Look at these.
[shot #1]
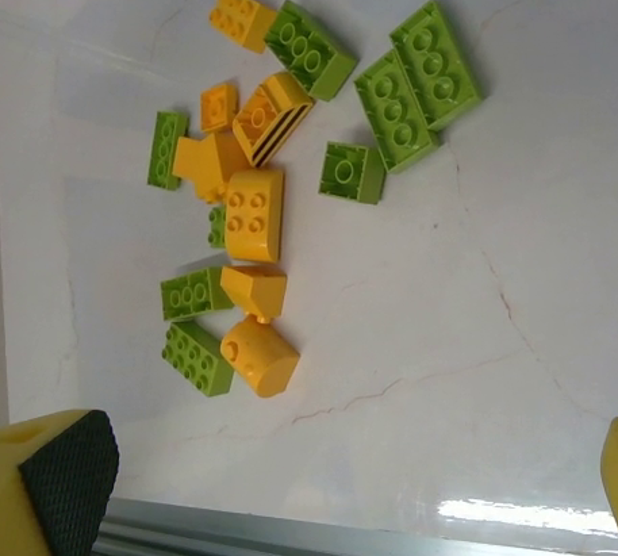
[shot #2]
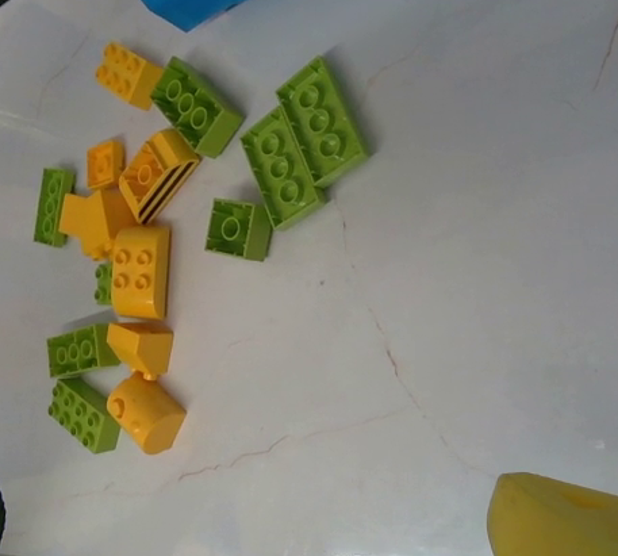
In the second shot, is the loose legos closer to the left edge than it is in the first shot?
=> yes
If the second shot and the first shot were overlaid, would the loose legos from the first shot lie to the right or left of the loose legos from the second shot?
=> right
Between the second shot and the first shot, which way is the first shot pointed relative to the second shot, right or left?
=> left
